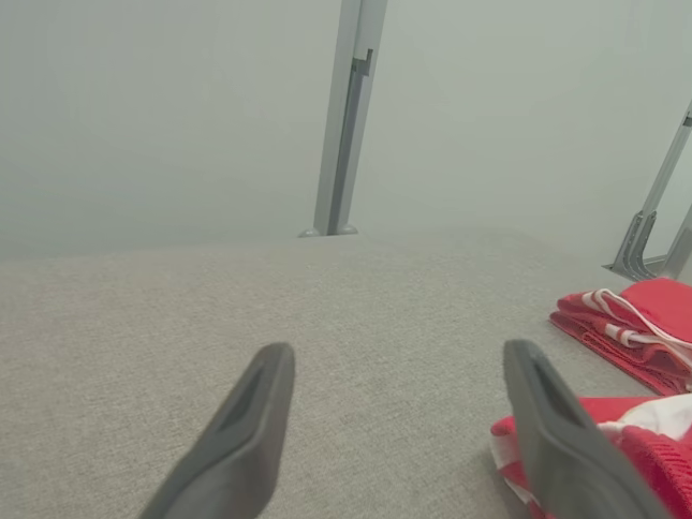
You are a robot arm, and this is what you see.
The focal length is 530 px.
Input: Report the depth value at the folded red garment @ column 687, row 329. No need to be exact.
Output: ~0.35 m
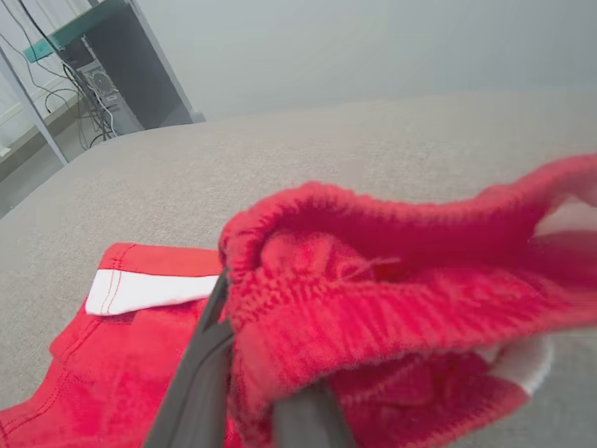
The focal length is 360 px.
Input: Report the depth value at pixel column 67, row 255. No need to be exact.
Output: ~0.35 m
